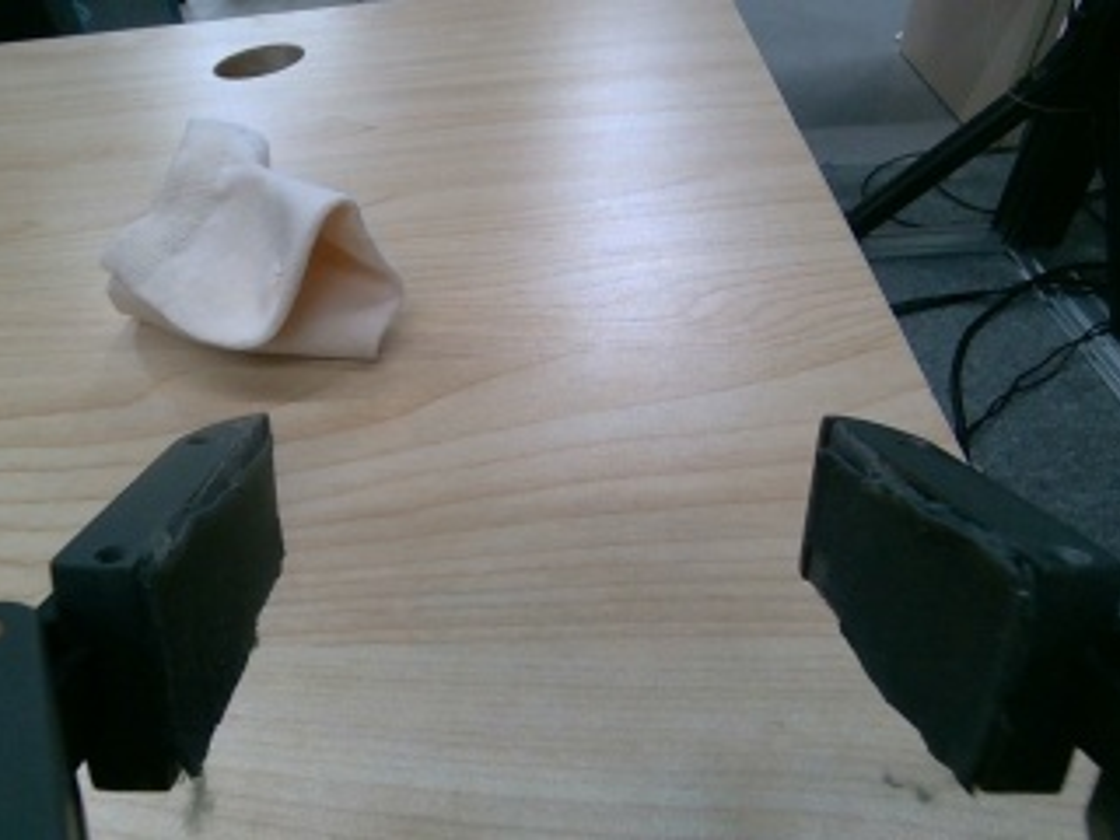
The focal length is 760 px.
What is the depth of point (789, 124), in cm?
28.7
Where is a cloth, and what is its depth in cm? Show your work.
Pixel: (250, 267)
Opposite edges: (211, 346), (318, 186)
Size in the image = √((318 - 211)² + (346 - 186)²) = 192 px
Physical size ≈ 5.1 cm
Depth = focal length × physical size / size in the image = 760 × 5.1 / 192 = 20.2 cm
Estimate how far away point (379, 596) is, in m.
0.158
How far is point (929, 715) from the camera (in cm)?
7.5
